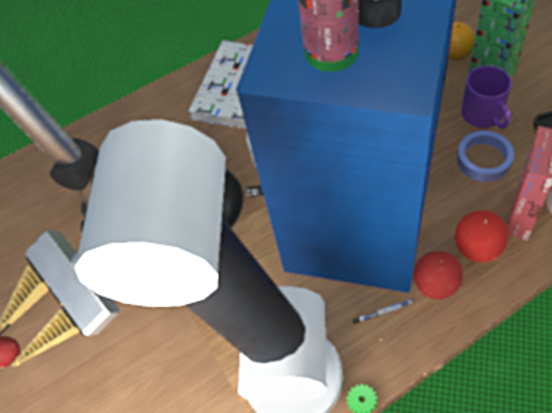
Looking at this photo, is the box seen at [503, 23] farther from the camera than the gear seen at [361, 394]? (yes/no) Yes.
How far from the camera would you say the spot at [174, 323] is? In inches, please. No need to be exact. 39
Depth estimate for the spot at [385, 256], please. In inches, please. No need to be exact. 35
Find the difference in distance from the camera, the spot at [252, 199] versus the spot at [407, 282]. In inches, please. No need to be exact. 7
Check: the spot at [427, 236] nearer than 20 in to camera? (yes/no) No.
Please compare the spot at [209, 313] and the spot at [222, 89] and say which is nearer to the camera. spot at [209, 313]
